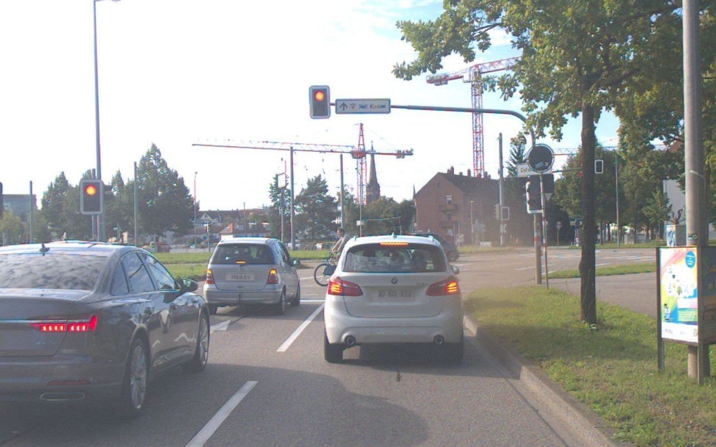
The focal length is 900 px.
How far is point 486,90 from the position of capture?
1272 centimetres

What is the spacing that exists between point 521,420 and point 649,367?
2.13 m

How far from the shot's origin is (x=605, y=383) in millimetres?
8283

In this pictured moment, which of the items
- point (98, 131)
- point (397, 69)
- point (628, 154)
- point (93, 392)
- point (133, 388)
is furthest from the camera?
point (628, 154)

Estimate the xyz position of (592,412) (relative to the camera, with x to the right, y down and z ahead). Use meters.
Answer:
(1.88, 1.45, 7.13)

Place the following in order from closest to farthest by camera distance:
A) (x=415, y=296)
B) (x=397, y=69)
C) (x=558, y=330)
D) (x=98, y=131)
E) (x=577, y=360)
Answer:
(x=577, y=360), (x=415, y=296), (x=558, y=330), (x=397, y=69), (x=98, y=131)

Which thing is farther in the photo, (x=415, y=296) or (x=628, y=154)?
(x=628, y=154)

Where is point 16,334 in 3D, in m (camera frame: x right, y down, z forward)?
(-2.54, 0.79, 6.80)

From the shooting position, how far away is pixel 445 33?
14.5m

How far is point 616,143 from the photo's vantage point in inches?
1478

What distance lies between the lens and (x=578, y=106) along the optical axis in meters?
13.4

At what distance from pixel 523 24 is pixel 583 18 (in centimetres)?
81

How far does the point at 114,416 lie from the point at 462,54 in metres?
9.10

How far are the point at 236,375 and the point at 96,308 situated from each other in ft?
11.8

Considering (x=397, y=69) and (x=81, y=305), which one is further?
(x=397, y=69)

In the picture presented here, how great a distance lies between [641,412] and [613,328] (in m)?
6.13

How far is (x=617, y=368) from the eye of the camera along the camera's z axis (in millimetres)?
9303

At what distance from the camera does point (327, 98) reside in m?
28.3

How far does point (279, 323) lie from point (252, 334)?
2141mm

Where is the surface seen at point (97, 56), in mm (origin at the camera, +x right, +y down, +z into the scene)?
(-9190, -5622, 32237)

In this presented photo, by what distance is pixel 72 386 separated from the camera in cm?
681

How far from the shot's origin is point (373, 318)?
1091cm
